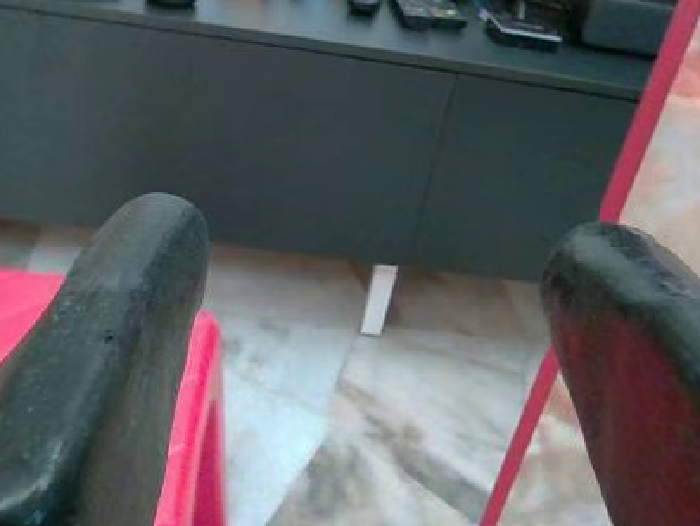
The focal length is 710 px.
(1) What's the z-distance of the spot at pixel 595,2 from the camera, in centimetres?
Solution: 100.4 cm
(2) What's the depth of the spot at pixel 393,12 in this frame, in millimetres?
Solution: 1024 mm
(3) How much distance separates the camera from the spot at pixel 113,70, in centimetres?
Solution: 88.6 cm
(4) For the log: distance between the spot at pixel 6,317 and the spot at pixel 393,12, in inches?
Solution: 27.9 in
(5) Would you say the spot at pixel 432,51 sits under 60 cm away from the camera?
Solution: No
